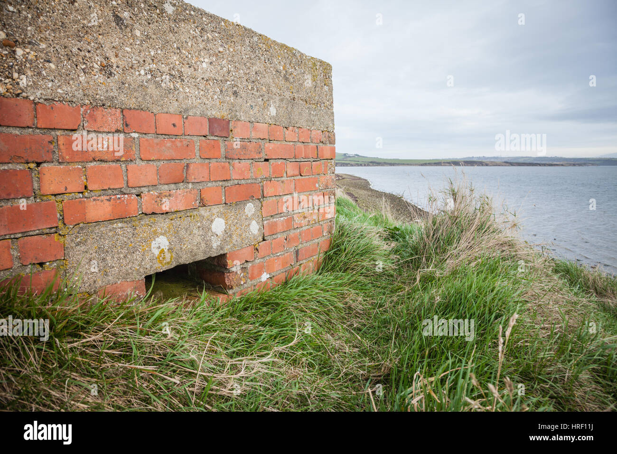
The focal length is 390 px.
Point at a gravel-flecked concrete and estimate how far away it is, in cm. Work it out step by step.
Pixel: (158, 242)
Endpoints: (66, 261), (262, 220)
Size in the image = sqrt((262 - 66)**2 + (261 - 220)**2) = 200 px
Actual size ~ 60.6 cm
Distance from the camera = focal length * actual size / size in the image = 390 * 60.6 / 200 = 118.2 cm
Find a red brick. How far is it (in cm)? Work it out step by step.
Pixel: (95, 147)
Endpoints: (58, 147), (135, 147)
Size in the image = 135 - 58 = 77 px
Actual size ~ 20.3 cm
Distance from the camera = focal length * actual size / size in the image = 390 * 20.3 / 77 = 102.8 cm
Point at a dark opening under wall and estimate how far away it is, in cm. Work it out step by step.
Pixel: (181, 285)
Endpoints: (145, 281), (224, 290)
Size in the image = sqrt((224 - 145)**2 + (290 - 281)**2) = 80 px
Actual size ~ 29.4 cm
Distance from the camera = focal length * actual size / size in the image = 390 * 29.4 / 80 = 143.3 cm
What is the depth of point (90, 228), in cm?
103.8
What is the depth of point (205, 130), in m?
1.286
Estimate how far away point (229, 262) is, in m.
1.397
